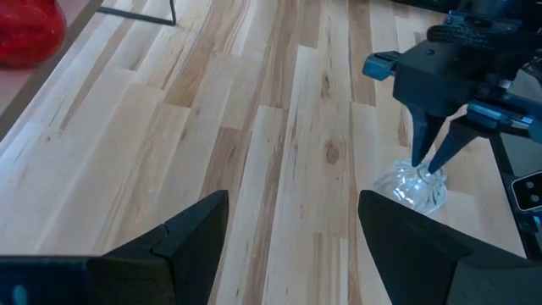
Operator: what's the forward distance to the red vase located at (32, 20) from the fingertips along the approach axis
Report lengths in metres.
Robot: ~0.095m
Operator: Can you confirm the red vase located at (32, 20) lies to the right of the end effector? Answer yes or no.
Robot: No
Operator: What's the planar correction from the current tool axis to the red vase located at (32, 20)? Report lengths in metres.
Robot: Left 0.164m; up 0.077m
